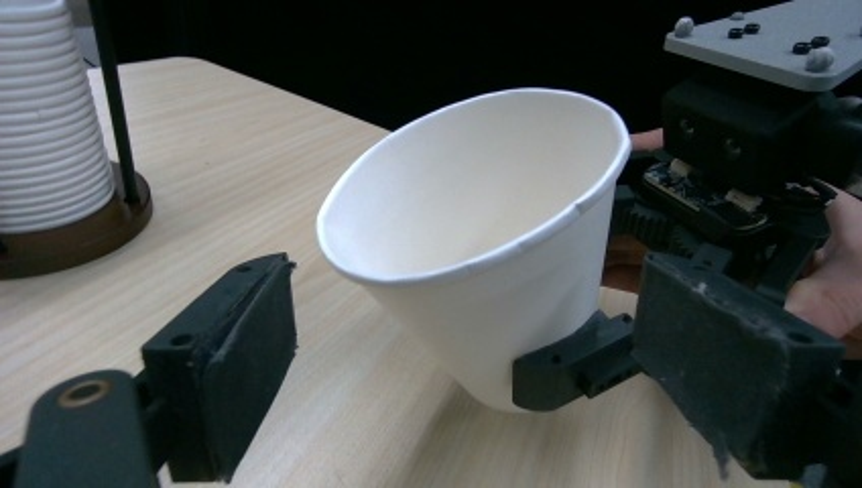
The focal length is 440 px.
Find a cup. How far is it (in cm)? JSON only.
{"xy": [464, 214], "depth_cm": 16.0}
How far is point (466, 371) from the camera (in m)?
0.139
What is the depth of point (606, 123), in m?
0.123
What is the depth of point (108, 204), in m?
0.242
